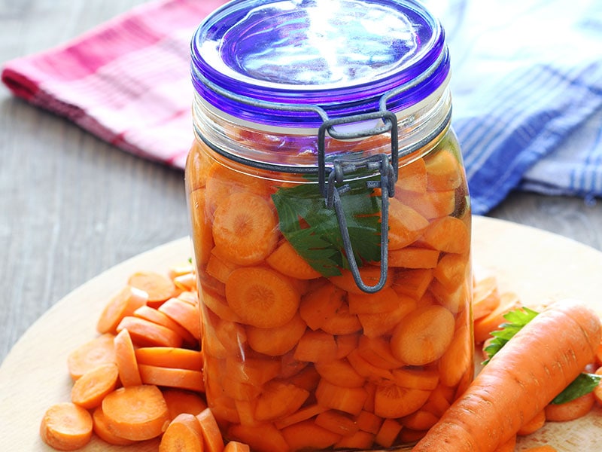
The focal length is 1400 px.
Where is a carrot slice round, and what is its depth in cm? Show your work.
Position in the image: (261, 297)
Endpoints: (226, 282), (296, 312)
Apparent size = √((296 − 226)² + (312 − 282)²) = 76 px
Real size ≈ 2.8 cm
Depth = focal length × real size / apparent size = 1400 × 2.8 / 76 = 51.6 cm
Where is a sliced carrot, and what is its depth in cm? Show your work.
Position in the image: (200, 226)
Endpoints: (197, 190), (204, 264)
Apparent size = √((204 − 197)² + (264 − 190)²) = 74 px
Real size ≈ 2.9 cm
Depth = focal length × real size / apparent size = 1400 × 2.9 / 74 = 54.9 cm
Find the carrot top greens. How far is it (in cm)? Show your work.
Position in the image: (325, 225)
Endpoints: (278, 213), (380, 237)
Apparent size = √((380 − 278)² + (237 − 213)²) = 105 px
Real size ≈ 3.8 cm
Depth = focal length × real size / apparent size = 1400 × 3.8 / 105 = 50.7 cm
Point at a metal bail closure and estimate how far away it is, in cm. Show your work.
Position in the image: (354, 166)
Endpoints: (358, 115), (366, 291)
Apparent size = √((366 − 358)² + (291 − 115)²) = 176 px
Real size ≈ 6.2 cm
Depth = focal length × real size / apparent size = 1400 × 6.2 / 176 = 49.3 cm
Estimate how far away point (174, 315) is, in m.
0.614
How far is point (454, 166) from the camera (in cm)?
53.9
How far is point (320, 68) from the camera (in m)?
0.509
